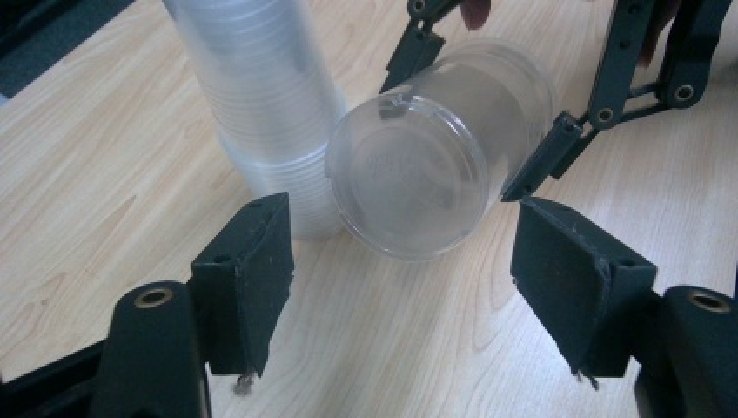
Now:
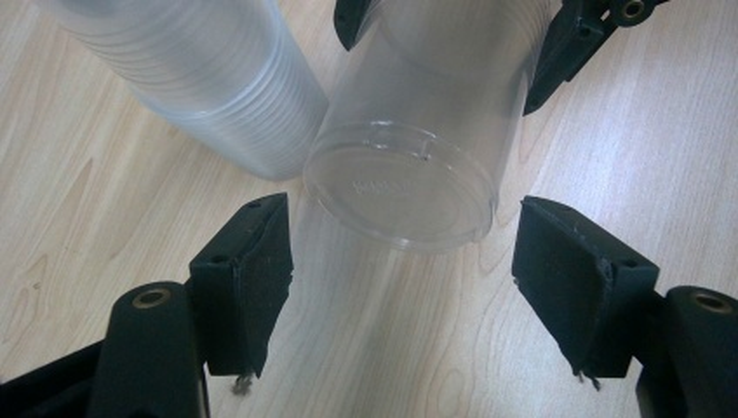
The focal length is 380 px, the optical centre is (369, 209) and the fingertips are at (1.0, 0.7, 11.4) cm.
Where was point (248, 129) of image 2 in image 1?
[292, 187]
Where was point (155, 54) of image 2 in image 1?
[250, 107]
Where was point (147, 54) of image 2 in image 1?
[244, 105]
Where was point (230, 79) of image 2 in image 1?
[294, 144]
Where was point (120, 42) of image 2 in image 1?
[228, 91]
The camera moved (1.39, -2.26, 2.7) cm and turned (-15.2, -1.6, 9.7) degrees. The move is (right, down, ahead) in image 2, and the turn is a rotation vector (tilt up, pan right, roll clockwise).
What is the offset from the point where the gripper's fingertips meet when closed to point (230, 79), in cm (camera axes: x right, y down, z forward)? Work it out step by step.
Match in image 1: (294, 144)
Lens distortion: small
Without the rotation = (294, 144) rotated by (15.2, 1.6, -9.7) degrees = (280, 48)
Disparity in x = 280 - 230 = 50 px
Pixels from centre = 280 - 369 = -89 px
Depth = (focal length · move right - pixels from centre · move ahead) / disparity = (380 · 1.39 - (-89) · 2.7) / 50 = (528.2 - (-240.3)) / 50 = 768.5 / 50 = 15.4 cm
Right of the camera = (x - centre x) · depth / focal length = (230 - 369) · 15.4 / 380 = -5.6 cm
Down from the camera = (y - centre y) · depth / focal length = (79 - 209) · 15.4 / 380 = -5.3 cm
From the fingertips = (right, down, depth) - fingertips = (-5.6, -5.3, 15.4) - (1.0, 0.7, 11.4) = (-6.6, -6.0, 4.0) cm
If I closed now, would that point be between the fingertips? no
